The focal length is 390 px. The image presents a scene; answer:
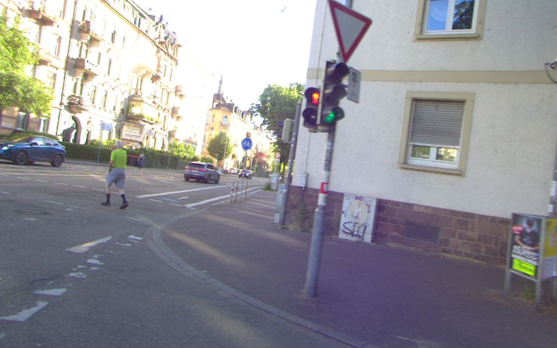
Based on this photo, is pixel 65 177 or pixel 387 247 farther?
pixel 65 177

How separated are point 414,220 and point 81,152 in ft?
109

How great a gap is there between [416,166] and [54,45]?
3999cm

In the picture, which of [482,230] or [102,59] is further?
[102,59]

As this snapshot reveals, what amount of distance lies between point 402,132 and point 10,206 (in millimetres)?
8871

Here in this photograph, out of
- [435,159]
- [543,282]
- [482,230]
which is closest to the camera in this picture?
[543,282]

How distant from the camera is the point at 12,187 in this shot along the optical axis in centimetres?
1190

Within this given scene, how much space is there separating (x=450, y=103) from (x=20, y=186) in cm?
1246

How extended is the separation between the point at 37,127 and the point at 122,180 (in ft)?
106

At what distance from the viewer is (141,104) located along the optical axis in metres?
52.4

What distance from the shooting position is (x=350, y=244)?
874 cm

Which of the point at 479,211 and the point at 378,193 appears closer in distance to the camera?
the point at 479,211

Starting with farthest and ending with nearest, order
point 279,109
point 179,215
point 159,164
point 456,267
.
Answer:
point 159,164, point 279,109, point 179,215, point 456,267

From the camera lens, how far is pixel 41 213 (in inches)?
342

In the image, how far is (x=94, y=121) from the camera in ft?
151

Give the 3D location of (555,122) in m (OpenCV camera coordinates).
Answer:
(5.64, -1.02, 7.49)

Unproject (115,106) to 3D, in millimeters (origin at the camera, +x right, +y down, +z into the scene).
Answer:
(-20163, -8167, 49956)

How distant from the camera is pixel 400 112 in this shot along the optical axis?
30.1 feet

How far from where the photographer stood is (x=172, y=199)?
16.0 meters

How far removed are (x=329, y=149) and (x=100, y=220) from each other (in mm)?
5550

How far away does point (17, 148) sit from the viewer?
20.8 metres

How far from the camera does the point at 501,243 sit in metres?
7.82

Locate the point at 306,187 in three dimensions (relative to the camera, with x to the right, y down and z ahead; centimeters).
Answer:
(74, 33, 1006)
